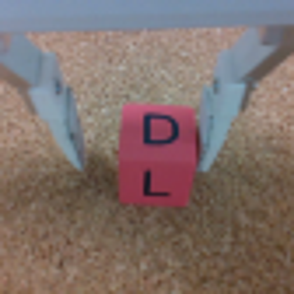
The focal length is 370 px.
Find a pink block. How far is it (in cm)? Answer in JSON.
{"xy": [159, 145], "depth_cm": 15.9}
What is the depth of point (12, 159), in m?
0.194
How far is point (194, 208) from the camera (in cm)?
17.9
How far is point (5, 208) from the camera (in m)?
0.176
